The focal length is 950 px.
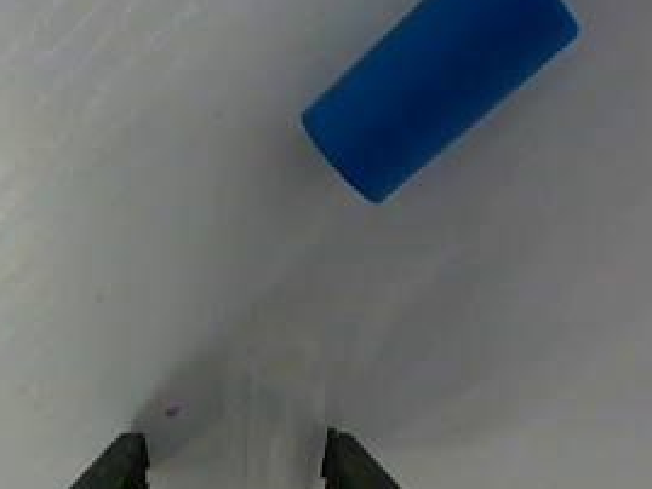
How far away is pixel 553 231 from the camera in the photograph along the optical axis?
0.138 m

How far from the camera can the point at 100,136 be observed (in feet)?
0.398

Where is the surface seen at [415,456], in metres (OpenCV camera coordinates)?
(0.015, 0.035, 0.155)

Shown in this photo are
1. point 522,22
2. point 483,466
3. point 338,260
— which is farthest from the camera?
point 483,466

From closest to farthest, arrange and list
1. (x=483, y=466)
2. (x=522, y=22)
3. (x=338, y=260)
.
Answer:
1. (x=522, y=22)
2. (x=338, y=260)
3. (x=483, y=466)

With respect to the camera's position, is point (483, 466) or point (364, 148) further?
point (483, 466)

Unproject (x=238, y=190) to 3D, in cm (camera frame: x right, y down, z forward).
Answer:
(-1.2, -0.7, 12.8)

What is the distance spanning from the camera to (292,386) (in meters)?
0.145

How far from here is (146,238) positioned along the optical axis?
0.129 m

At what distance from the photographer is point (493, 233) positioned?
13.7cm

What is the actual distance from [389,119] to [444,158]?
0.72 inches

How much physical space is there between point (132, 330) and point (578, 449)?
7.7cm

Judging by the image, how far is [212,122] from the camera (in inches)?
4.83

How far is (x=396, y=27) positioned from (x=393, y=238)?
0.032 metres

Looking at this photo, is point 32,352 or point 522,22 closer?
point 522,22

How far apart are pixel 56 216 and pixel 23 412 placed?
34 millimetres

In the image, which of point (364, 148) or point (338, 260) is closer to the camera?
point (364, 148)

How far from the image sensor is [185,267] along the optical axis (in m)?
0.132

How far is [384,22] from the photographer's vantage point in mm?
120

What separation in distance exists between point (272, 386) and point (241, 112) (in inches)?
1.74

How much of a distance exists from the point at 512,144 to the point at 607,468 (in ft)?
0.212

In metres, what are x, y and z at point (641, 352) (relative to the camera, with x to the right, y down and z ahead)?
(0.049, 0.017, 0.151)

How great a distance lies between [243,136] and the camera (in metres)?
0.124
